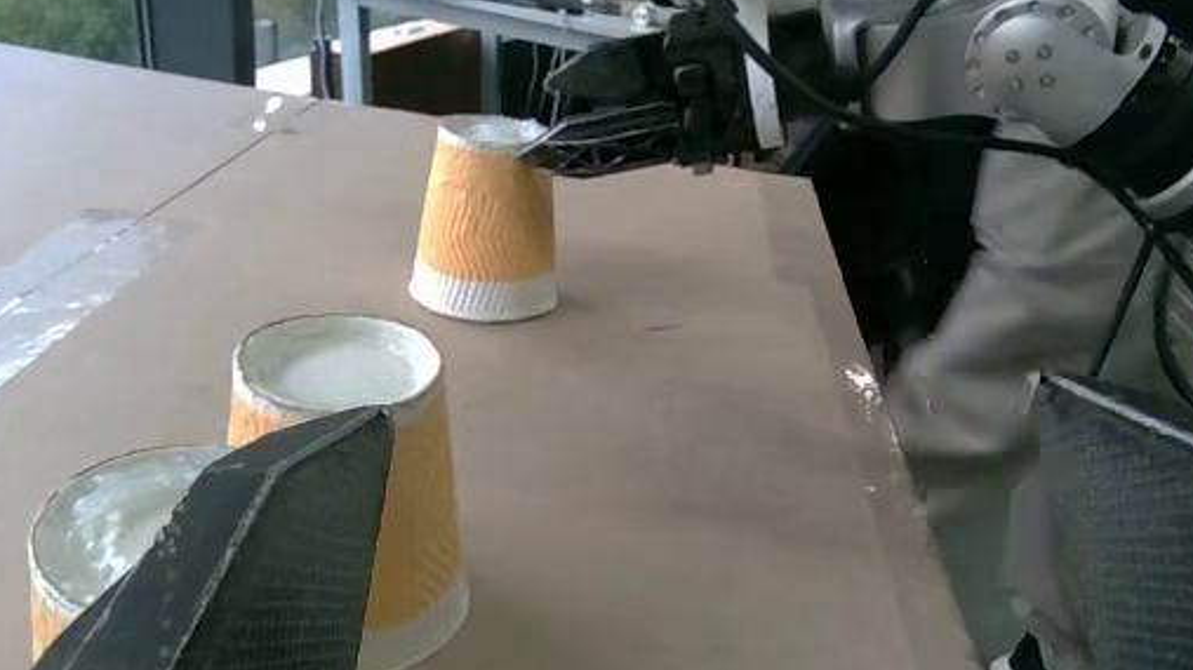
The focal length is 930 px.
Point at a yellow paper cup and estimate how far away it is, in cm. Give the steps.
Position in the image: (488, 252)
Opposite edges: (483, 118), (483, 320)
Apparent size = 320 - 118 = 202 px
True size ~ 9.6 cm
Depth = focal length * true size / apparent size = 930 * 9.6 / 202 = 44.2 cm
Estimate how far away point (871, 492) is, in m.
0.37
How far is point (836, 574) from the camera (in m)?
0.33
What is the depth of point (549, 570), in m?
0.31
